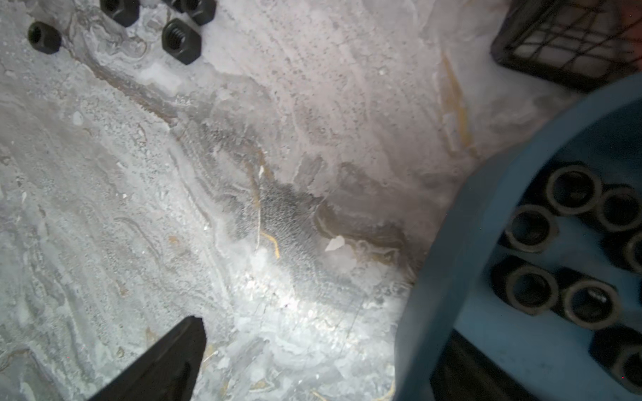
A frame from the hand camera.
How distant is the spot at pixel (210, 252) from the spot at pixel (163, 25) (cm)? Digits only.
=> 14.9
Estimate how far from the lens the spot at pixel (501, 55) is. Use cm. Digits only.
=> 11.7
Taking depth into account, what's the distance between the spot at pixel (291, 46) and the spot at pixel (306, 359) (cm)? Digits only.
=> 18.0
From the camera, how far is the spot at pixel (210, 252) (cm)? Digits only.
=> 16.0
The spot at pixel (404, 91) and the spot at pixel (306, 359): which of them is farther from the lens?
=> spot at pixel (306, 359)
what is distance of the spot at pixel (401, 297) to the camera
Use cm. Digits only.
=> 13.7
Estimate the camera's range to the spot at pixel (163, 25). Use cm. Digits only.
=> 15.8
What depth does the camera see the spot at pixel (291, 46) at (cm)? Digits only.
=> 14.1
